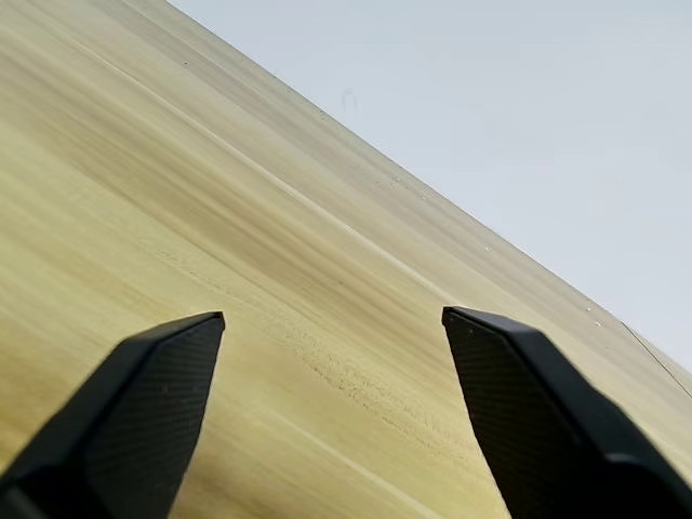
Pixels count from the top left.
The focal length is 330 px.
Estimate how far from the lens the surface at (585,65) is. Report lengths in millimeters. Digits only. 425
Does the surface at (412,118) lie farther from the camera than the surface at (121,88)? True or false? true
Give the range difference of the surface at (655,51) relative to the surface at (174,274). Report lengths in millimeters. Digits only. 247
